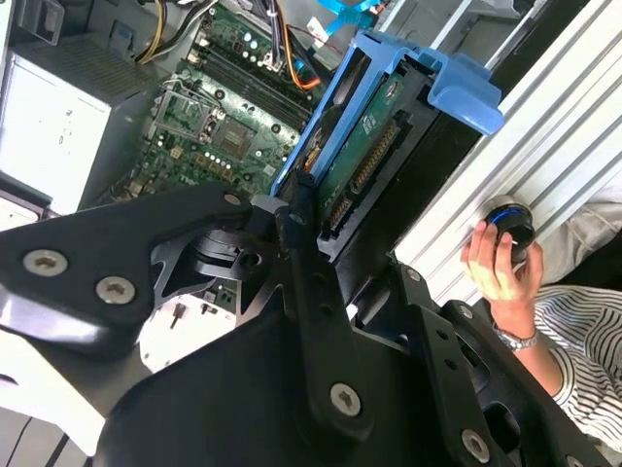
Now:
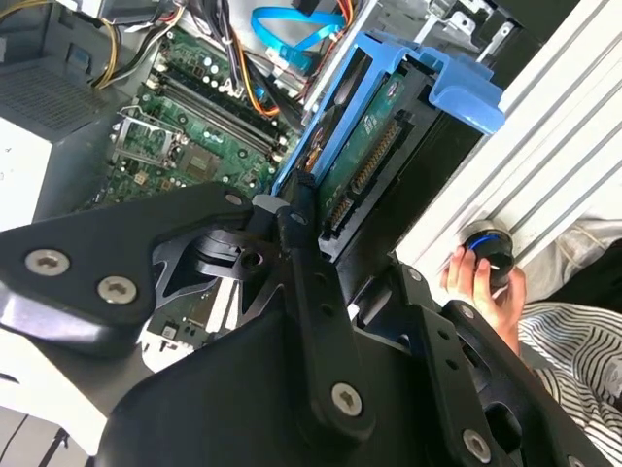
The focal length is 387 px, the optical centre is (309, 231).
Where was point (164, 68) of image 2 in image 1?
[206, 43]
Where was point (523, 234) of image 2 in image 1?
[542, 210]
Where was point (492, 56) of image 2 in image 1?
[532, 22]
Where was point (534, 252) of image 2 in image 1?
[551, 228]
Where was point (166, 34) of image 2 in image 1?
[208, 10]
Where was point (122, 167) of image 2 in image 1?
[160, 142]
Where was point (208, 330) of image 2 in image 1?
hidden
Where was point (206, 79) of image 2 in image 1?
[245, 54]
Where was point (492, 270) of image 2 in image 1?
[512, 244]
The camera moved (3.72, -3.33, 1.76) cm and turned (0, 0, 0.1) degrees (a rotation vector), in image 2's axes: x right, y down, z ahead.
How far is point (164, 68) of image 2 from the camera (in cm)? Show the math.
Match in image 1: (206, 43)
Lens distortion: small
Without the rotation = (206, 43) rotated by (0, 0, -0.1) degrees = (206, 43)
Parallax in x = 206 − 164 = 42 px
Pixels from centre = 206 − 309 = -103 px
Depth = (focal length × move right − pixels from centre × move ahead) / parallax = (387 × 3.72 − (-103) × 1.76) / 42 = (1439.64 − (-181.28)) / 42 = 1620.92 / 42 = 38.6 cm
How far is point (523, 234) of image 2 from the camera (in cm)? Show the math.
Match in image 1: (542, 210)
Lens distortion: small
Without the rotation = (542, 210) rotated by (0, 0, -0.1) degrees = (542, 210)
Parallax in y = 210 − 234 = -24 px
Pixels from centre = 210 − 231 = -21 px
Depth = (focal length × move down − pixels from centre × move ahead) / parallax = (387 × (-3.33) − (-21) × 1.76) / (-24) = (-1288.71 − (-36.96)) / (-24) = -1251.75 / (-24) = 52.2 cm
